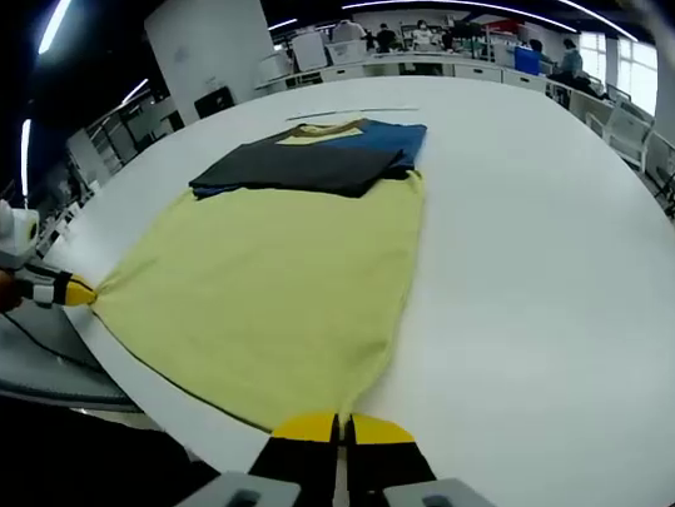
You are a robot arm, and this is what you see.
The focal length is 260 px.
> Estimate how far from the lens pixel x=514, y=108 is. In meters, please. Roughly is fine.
0.43
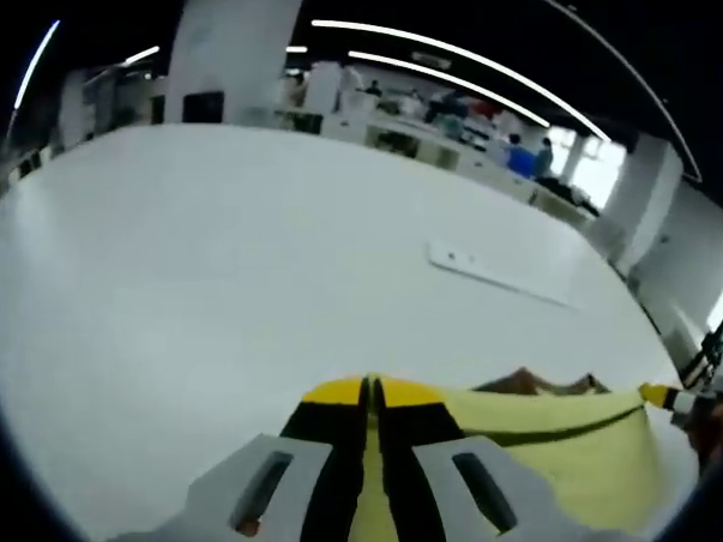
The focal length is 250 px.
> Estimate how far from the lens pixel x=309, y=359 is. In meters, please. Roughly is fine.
0.16
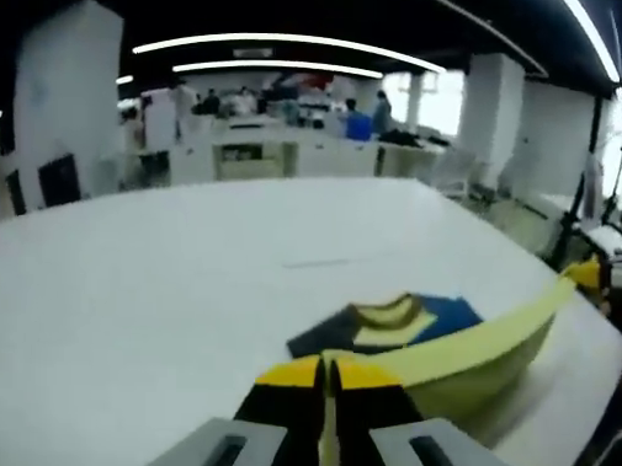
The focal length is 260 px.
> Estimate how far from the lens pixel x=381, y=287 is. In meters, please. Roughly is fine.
0.46
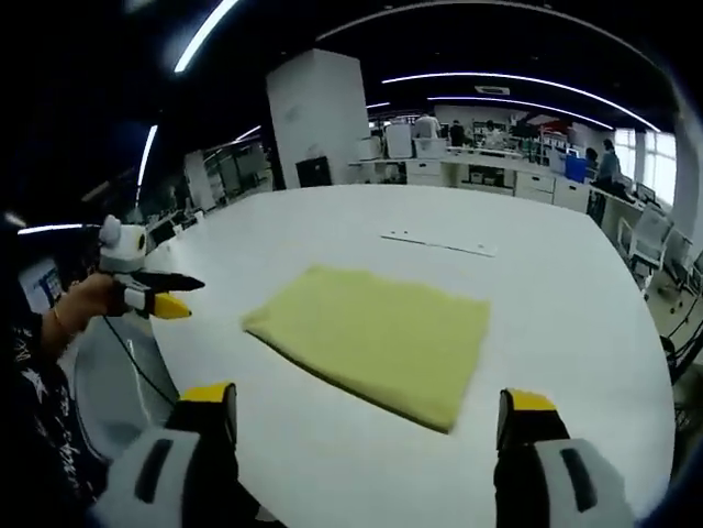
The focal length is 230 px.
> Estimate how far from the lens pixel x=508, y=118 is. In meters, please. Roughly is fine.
3.83
